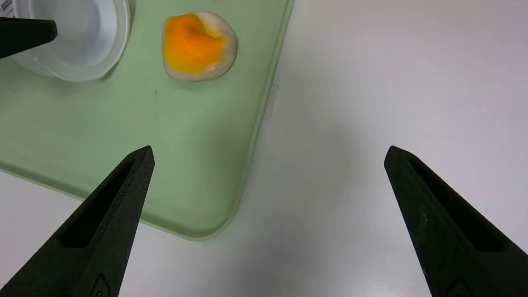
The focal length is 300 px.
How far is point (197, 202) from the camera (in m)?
0.255
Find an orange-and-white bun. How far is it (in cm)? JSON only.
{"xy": [199, 43], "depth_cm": 22.9}
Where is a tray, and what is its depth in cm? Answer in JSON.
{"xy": [50, 129], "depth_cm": 31.3}
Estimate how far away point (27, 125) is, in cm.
32.4
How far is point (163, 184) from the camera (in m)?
0.267
